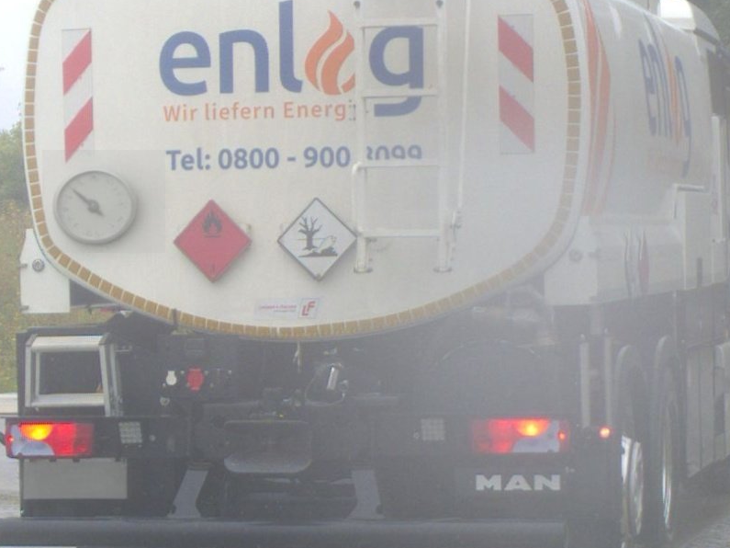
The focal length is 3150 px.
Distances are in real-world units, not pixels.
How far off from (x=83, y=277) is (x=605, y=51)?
7.64ft

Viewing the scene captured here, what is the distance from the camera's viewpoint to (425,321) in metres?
12.7

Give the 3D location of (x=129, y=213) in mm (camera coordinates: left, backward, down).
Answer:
(972, -12961, -248)

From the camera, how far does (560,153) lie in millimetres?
12603

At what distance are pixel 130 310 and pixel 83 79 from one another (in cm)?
97

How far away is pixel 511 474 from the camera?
40.6 feet

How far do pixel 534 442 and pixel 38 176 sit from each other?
2.35 metres

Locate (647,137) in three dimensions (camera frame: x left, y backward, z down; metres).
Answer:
(-1.12, -12.52, -0.53)

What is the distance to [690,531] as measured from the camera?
1252cm

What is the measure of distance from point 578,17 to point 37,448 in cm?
279

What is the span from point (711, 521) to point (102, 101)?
9.89ft

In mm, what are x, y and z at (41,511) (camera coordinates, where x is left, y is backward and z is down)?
(1319, -12791, 961)

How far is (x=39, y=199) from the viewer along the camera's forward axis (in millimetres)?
13128

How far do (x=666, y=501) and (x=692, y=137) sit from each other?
1556 millimetres

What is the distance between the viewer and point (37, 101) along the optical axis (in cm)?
1307

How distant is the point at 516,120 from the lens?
1275 centimetres

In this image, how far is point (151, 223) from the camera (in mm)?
12925

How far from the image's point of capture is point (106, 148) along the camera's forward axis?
1307cm
